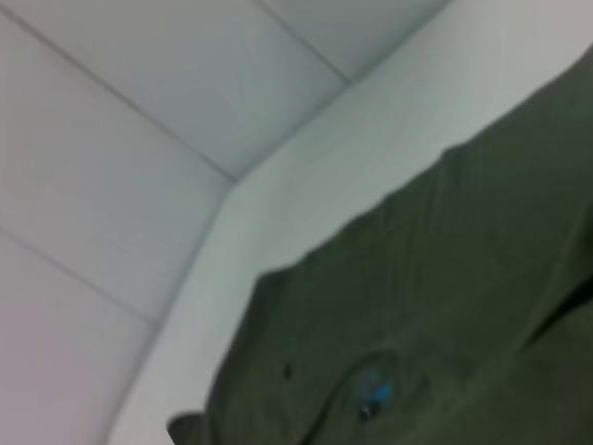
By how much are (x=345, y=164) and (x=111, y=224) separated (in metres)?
0.49

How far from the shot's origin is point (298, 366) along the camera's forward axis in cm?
59.9

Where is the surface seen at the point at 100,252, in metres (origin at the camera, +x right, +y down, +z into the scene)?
(-0.342, 0.053, 1.089)

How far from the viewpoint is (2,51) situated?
3.621 feet

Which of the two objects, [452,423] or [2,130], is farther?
[2,130]

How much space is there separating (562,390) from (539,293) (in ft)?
0.26

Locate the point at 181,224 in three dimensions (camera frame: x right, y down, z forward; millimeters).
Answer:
(-228, 3, 1225)

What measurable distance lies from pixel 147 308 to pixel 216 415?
1.539 ft

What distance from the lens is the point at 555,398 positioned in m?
0.34

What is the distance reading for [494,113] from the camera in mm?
604

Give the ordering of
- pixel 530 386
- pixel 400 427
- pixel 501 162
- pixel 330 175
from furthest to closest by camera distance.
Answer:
pixel 330 175
pixel 501 162
pixel 400 427
pixel 530 386

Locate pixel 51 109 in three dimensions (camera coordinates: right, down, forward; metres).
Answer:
(-0.440, -0.203, 1.124)

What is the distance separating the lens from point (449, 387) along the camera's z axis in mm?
412

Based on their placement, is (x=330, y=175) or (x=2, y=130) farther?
(x=2, y=130)

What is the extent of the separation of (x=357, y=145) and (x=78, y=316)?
538 mm

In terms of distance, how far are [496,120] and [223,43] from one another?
0.64 meters

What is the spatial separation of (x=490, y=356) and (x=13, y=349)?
2.550 ft

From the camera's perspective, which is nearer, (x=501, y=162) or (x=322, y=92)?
(x=501, y=162)

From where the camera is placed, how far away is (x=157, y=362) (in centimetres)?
98.6

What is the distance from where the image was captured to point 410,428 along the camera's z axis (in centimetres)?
41.8

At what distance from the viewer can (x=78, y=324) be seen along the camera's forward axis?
3.339 ft

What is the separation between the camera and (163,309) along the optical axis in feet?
3.69

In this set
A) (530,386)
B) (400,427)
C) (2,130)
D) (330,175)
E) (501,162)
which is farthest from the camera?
(2,130)
